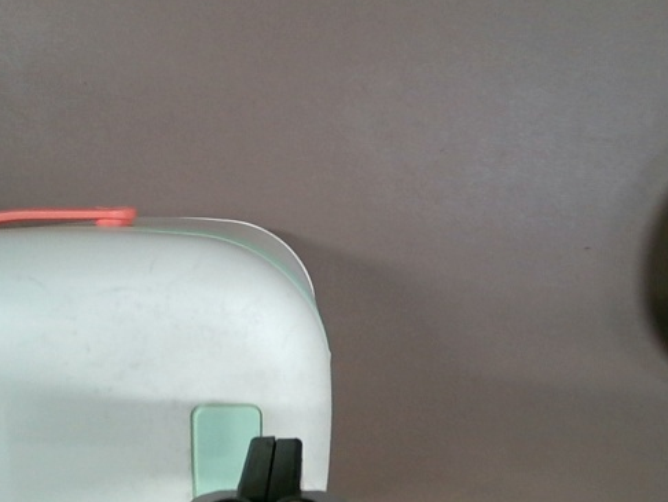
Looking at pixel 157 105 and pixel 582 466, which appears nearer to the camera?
pixel 157 105

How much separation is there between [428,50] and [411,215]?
0.352ft

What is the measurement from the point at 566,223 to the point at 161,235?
0.285m

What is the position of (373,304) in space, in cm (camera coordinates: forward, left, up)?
(36.9, -2.7, -3.7)

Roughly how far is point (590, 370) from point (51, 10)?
0.439 meters

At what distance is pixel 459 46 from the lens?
351 millimetres

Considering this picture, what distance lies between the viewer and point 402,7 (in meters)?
0.346

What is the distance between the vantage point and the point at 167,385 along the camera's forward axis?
0.184m

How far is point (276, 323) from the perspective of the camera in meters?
0.190

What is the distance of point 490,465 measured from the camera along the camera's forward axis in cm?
38.9

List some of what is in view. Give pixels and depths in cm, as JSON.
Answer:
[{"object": "pale green button", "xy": [227, 438], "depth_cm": 18.7}]

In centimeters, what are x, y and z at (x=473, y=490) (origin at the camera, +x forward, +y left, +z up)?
(39.1, -10.4, -17.9)

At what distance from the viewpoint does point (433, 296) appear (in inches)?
14.60

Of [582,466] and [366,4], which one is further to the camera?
[582,466]

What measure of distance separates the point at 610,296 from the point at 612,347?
3.8 centimetres

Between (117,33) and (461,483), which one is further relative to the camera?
(461,483)

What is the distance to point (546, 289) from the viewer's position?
0.375 m

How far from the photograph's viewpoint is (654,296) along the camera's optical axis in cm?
38.0
